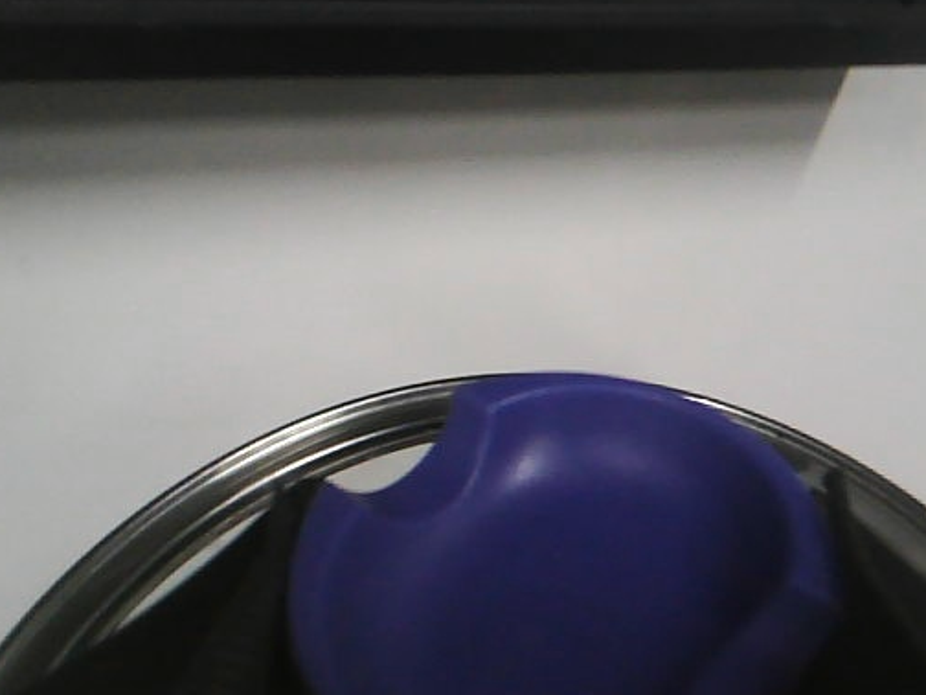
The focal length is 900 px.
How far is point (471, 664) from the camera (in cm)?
9.8
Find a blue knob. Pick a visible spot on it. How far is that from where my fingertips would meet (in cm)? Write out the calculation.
Where the fingertips would meet: at (561, 548), depth ≈ 11.6 cm
Blue knob: at (594, 585), depth ≈ 10.9 cm
Ahead = object depth - fingertip depth = 10.9 - 11.6 = -0.7 cm
Right of the fingertips ≈ 0.4 cm
Down from the fingertips ≈ 0.2 cm
Straight-line distance = sqrt(ahead^2 + right^2 + down^2) = sqrt((-0.7)^2 + 0.4^2 + 0.2^2) = 0.8 cm
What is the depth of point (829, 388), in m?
0.49
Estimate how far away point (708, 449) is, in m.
0.12
